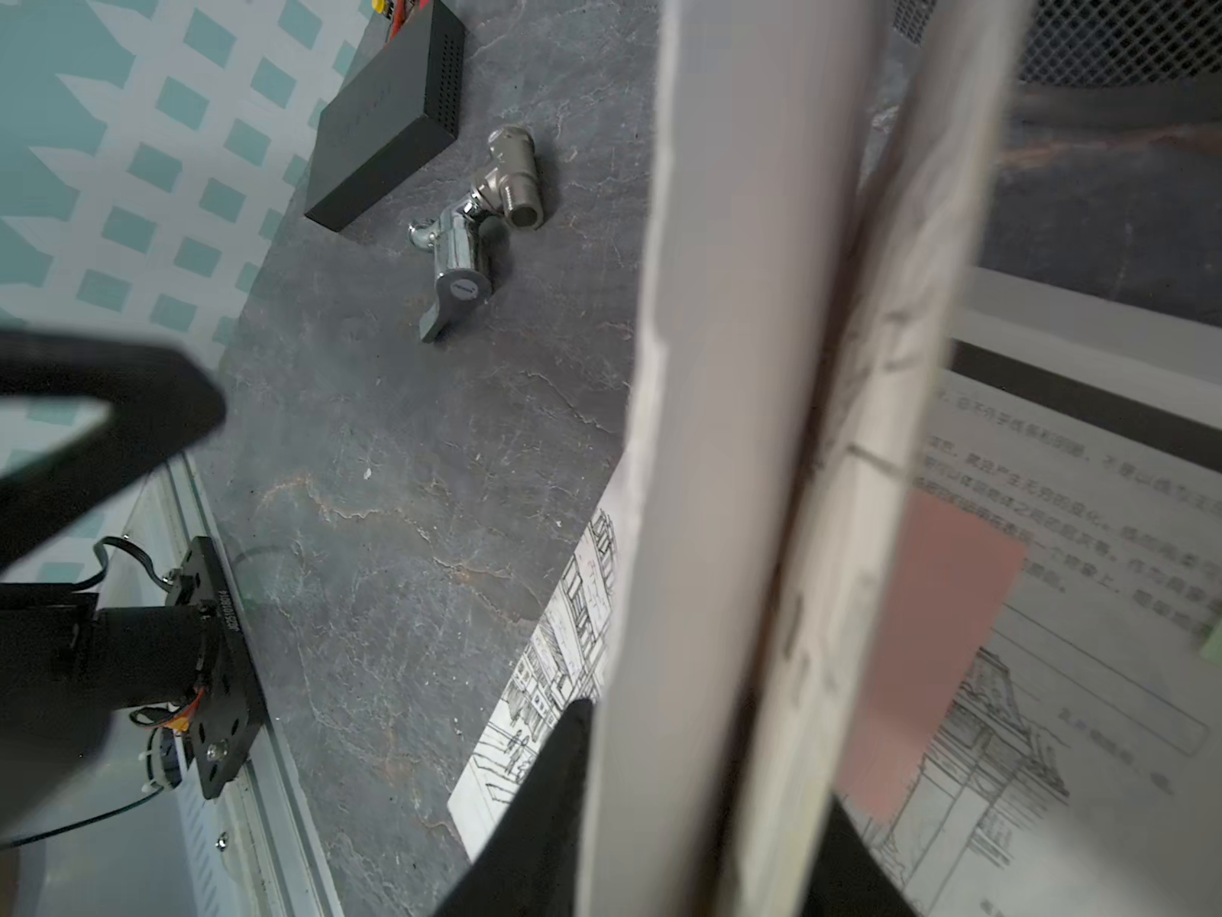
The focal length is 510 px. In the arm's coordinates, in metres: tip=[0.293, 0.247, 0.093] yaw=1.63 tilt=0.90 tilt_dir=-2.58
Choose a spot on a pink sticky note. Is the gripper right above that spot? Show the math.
Pink sticky note: at (960, 558)
Going straight down, the gripper lands at: (809, 687)
Offset right in the image ≈ 0.048 m
Offset up in the image ≈ 0.035 m
Image right, in the arm's axes = (cos(yaw), sin(yaw)) = (cos(1.63), sin(1.63)) = (-0.059, 0.998)
Image up, in the arm's axes = (-sin(yaw), cos(yaw)) = (-0.998, -0.059)
Move = offset right × image right + offset up × image up = 0.048 × (-0.059, 0.998) + 0.035 × (-0.998, -0.059) = (-0.038, 0.046) m
Target = tip + move = (0.293, 0.247) + (-0.038, 0.046) = (0.255, 0.293) m
Distance to move = √((-0.038)² + 0.046²) = 0.060 m
Lined up (within 0.02 m)? 0.060 ≥ 0.02, so no
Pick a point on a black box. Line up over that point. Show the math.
Black box: at (389, 119)
Going straight down, the gripper lands at: (809, 687)
Offset right in the image ≈ -0.265 m
Offset up in the image ≈ 0.328 m
Image right, in the arm's axes = (cos(yaw), sin(yaw)) = (cos(1.63), sin(1.63)) = (-0.059, 0.998)
Image up, in the arm's axes = (-sin(yaw), cos(yaw)) = (-0.998, -0.059)
Move = offset right × image right + offset up × image up = -0.265 × (-0.059, 0.998) + 0.328 × (-0.998, -0.059) = (-0.312, -0.284) m
Target = tip + move = (0.293, 0.247) + (-0.312, -0.284) = (-0.019, -0.037) m
Distance to move = √((-0.312)² + (-0.284)²) = 0.422 m
Already lined up (within 0.02 m)? 0.422 ≥ 0.02, so no
